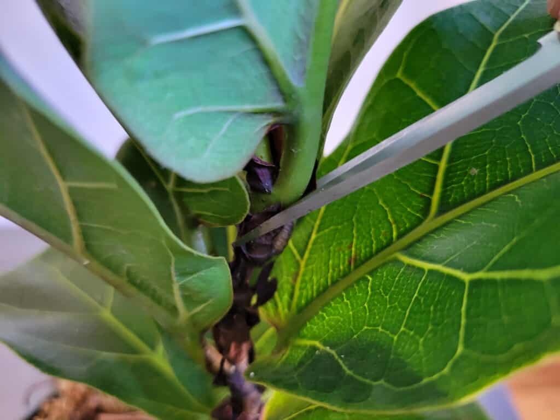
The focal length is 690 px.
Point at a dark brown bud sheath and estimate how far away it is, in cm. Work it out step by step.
Pixel: (261, 175)
Opposite edges: (253, 156), (268, 193)
Size in the image = sqrt((268 - 253)**2 + (193 - 156)**2) = 40 px
Real size ~ 1.3 cm
Depth = focal length * real size / size in the image = 690 * 1.3 / 40 = 22.4 cm
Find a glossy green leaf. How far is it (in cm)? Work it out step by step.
Pixel: (185, 193)
Opposite edges: (117, 159), (242, 219)
Size in the image = sqrt((242 - 117)**2 + (219 - 159)**2) = 139 px
Real size ~ 5.1 cm
Depth = focal length * real size / size in the image = 690 * 5.1 / 139 = 25.3 cm
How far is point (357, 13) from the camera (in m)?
0.236
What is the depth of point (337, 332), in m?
0.265
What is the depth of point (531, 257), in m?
0.225
